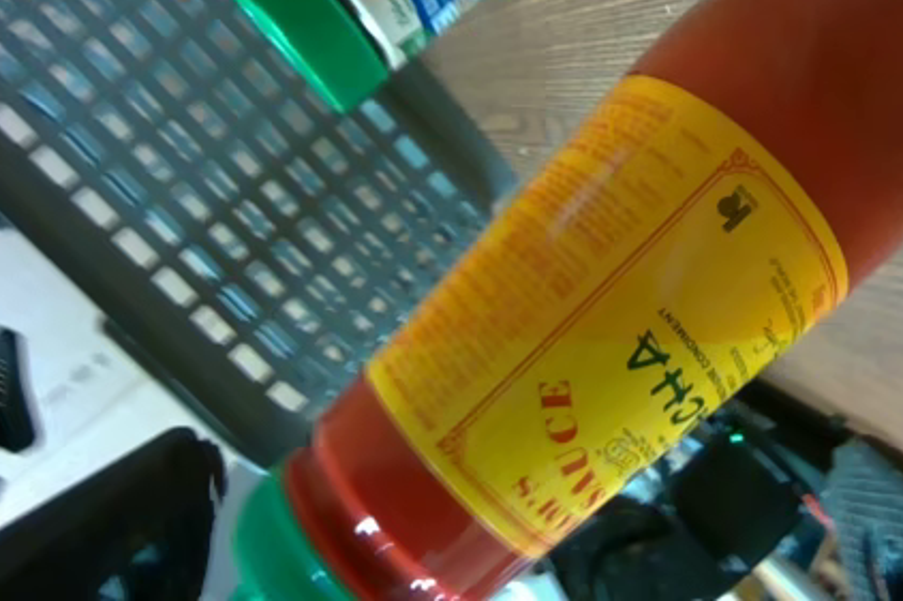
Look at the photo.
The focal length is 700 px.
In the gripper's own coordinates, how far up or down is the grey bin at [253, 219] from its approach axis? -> down: 135 millimetres
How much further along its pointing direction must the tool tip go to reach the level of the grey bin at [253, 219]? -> 368 millimetres
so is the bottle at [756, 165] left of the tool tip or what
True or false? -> false
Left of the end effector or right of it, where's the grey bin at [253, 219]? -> left
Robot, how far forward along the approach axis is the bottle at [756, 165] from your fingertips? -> 29 millimetres
